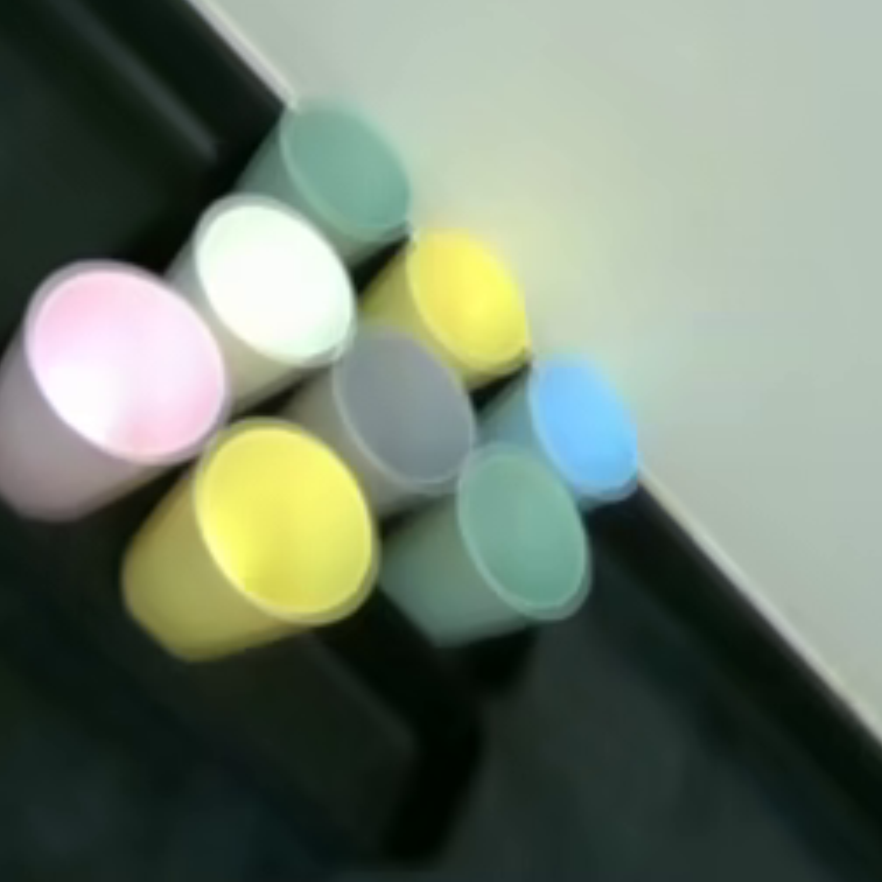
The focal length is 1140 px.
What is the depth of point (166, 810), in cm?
41.6
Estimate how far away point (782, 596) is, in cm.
64.0
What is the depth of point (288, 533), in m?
0.422
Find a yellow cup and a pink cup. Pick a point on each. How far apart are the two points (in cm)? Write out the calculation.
Yellow cup: pixel (250, 537), depth ≈ 40.9 cm
Pink cup: pixel (106, 383), depth ≈ 41.4 cm
Gap in the image plane ≈ 7.7 cm
Depth gap = 41.4 - 40.9 = 0.5 cm
Total distance = sqrt(gap in the image plane^2 + depth gap^2) = sqrt(7.7^2 + 0.5^2) = 7.7 cm
